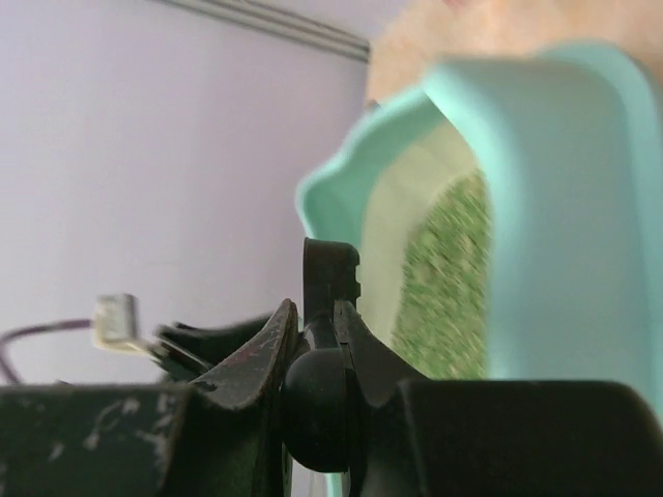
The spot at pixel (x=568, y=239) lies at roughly 174 millimeters from the camera.
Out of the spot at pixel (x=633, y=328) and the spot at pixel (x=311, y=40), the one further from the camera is the spot at pixel (x=311, y=40).
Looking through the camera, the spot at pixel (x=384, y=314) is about 472 millimeters away.
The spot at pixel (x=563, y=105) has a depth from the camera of 190 millimeters.
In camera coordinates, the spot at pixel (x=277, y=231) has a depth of 743 millimeters.
